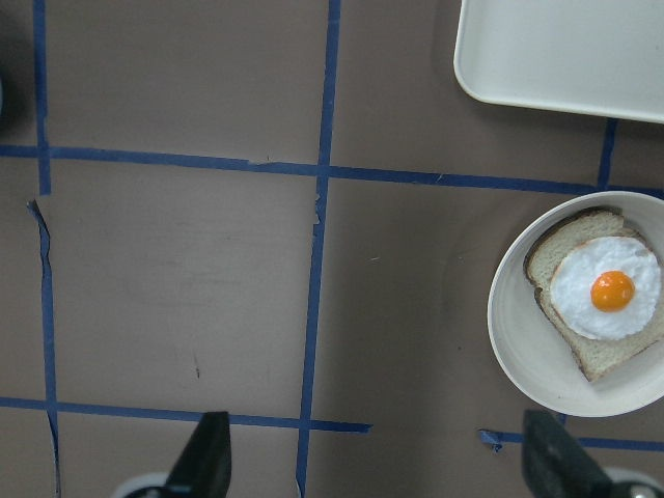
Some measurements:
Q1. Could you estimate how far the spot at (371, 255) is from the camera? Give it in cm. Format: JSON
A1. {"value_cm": 43.0}

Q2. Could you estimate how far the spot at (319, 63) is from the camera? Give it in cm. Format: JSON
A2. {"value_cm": 40.0}

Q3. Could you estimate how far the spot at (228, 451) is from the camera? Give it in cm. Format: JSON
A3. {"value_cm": 14.6}

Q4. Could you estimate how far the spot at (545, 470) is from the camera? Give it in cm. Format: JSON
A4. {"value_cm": 12.9}

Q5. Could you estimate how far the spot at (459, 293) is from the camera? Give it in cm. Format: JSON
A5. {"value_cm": 43.5}

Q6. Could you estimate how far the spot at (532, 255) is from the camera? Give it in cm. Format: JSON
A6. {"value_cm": 40.9}

